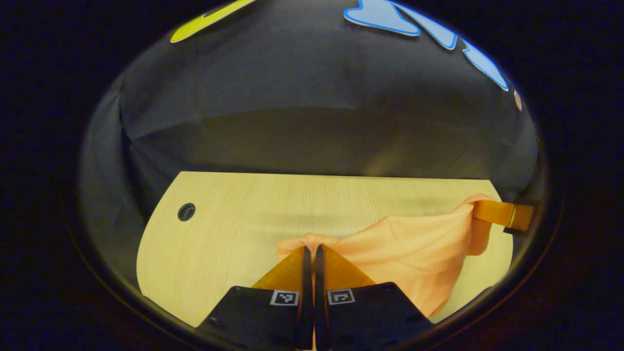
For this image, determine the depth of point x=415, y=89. The distance between the lens and point x=415, y=89 is 0.158 m.
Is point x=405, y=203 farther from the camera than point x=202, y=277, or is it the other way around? Between point x=202, y=277 and point x=405, y=203, the one that lies farther from the camera is point x=405, y=203.
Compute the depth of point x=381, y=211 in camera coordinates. The scene depth at point x=381, y=211 is 0.275 m.
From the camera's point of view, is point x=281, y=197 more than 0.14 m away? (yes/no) Yes.
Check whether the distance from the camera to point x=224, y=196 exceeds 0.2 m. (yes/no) Yes.
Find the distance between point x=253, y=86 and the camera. From the viewpoint of this photo, point x=253, y=86 is 0.199 m away.
